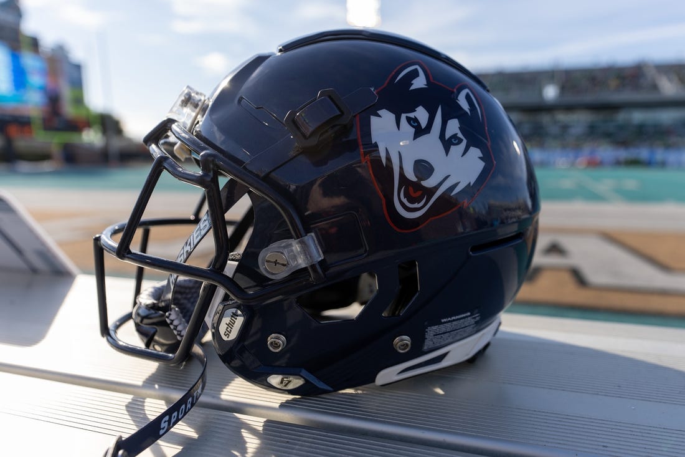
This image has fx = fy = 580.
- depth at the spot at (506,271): 469 millimetres
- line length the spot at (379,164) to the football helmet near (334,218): 50 millimetres
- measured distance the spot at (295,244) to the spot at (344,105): 102 millimetres
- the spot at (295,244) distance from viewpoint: 398 millimetres
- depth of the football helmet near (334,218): 410 millimetres
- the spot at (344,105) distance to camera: 400 millimetres
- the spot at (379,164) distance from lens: 411 millimetres
